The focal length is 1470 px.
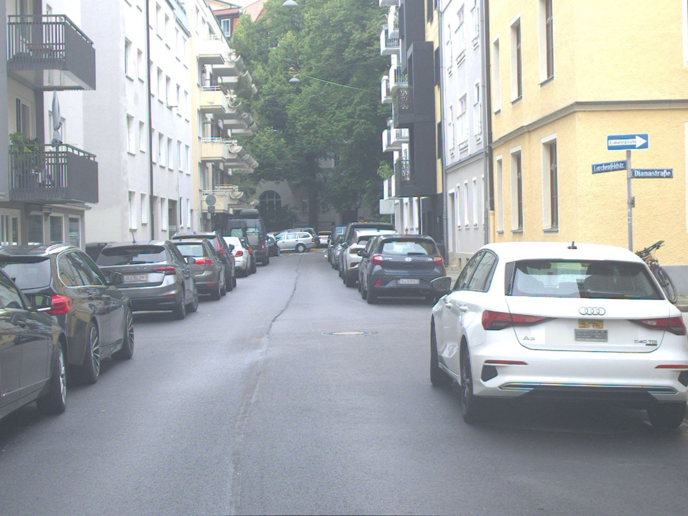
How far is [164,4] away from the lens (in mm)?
62578

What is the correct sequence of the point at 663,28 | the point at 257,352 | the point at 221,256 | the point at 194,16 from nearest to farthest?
the point at 257,352 < the point at 663,28 < the point at 221,256 < the point at 194,16

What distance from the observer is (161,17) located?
6237 cm

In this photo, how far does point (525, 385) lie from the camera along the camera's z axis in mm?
11017

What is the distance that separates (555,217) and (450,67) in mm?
24795

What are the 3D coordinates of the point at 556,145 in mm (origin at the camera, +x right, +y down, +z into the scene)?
(4835, -2539, 33616)

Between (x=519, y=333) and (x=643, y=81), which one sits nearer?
(x=519, y=333)

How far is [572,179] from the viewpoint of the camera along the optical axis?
31.6 metres

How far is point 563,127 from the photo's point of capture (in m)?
32.6

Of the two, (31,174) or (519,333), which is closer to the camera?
(519,333)

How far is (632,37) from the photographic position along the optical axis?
29.5 m

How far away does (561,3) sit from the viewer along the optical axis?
110ft

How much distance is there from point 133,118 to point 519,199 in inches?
716

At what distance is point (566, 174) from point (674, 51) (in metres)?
4.80

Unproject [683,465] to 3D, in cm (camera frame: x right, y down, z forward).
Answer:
(230, 140, 1006)

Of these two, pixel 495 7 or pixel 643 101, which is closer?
pixel 643 101

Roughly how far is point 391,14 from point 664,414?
6966cm

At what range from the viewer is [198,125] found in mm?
75035

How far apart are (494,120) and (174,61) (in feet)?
80.9

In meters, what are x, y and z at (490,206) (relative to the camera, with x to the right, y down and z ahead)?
(4.61, -1.61, 46.46)

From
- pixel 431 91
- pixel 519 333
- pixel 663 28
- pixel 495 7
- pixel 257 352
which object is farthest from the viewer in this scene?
pixel 431 91

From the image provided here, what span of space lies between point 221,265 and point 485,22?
15.5m

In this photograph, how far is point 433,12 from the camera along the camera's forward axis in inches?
2476
